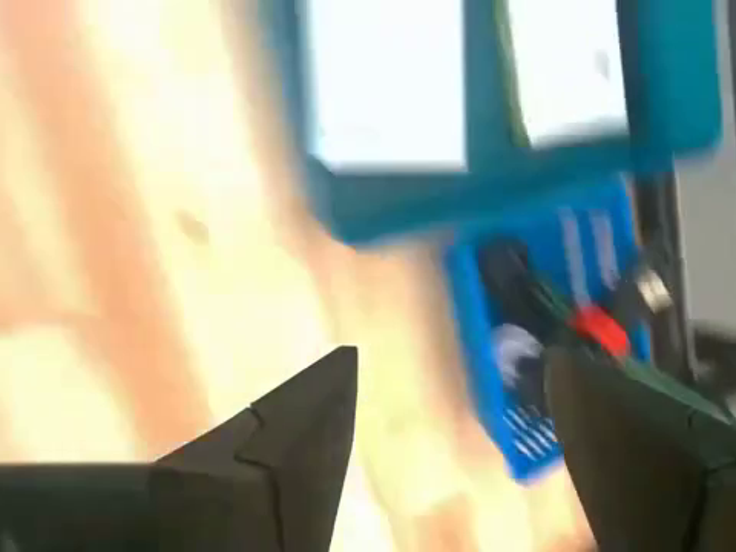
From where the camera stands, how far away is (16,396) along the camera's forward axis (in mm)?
241

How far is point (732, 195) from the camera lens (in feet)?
5.034

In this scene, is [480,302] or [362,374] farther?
[362,374]

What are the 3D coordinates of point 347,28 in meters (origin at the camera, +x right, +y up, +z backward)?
(-0.010, 0.123, -0.247)

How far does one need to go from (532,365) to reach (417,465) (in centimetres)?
10.3

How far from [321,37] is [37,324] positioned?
0.190 meters

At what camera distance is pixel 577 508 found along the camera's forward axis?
373 mm

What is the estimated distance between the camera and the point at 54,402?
0.809 feet

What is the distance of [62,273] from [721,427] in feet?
0.853

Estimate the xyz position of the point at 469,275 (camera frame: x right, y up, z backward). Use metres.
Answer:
(0.053, 0.000, -0.255)

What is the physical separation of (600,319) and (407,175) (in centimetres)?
13.7

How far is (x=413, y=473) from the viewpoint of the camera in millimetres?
319

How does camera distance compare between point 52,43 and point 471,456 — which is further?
point 471,456

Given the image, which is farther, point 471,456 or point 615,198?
point 471,456

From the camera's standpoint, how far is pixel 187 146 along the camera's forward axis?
0.250m

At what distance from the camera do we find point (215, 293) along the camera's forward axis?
26.4cm

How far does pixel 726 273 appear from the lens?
1560 millimetres
